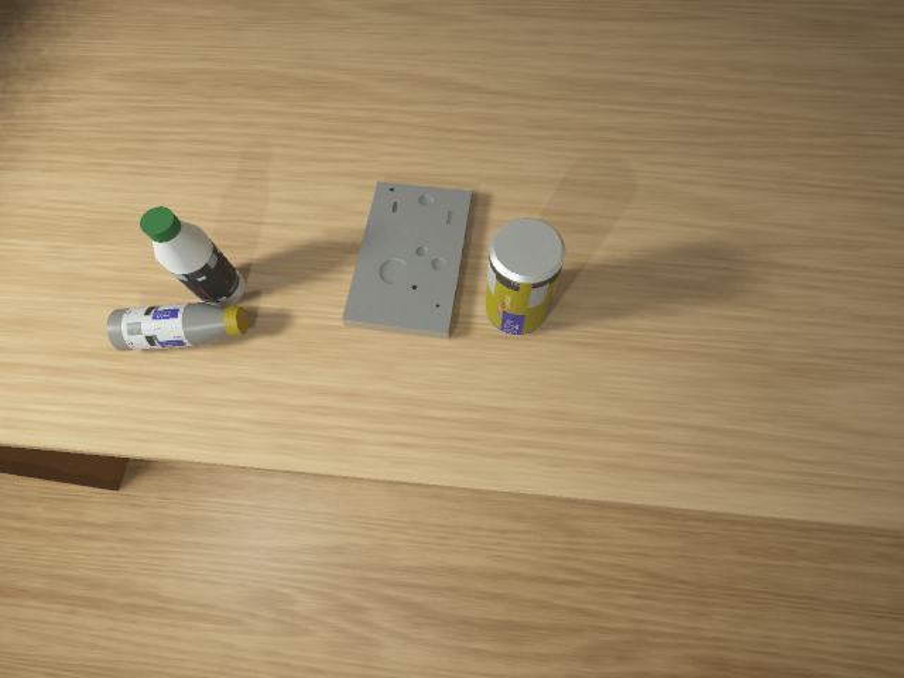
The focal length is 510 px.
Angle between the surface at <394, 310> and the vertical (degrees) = 90 degrees
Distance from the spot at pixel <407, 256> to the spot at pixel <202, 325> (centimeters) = 22.2 cm
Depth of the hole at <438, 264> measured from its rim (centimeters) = 0.4 cm
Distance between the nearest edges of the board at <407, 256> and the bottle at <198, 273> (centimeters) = 12.3 cm
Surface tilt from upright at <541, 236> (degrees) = 90 degrees
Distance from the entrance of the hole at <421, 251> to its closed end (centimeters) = 0.5 cm
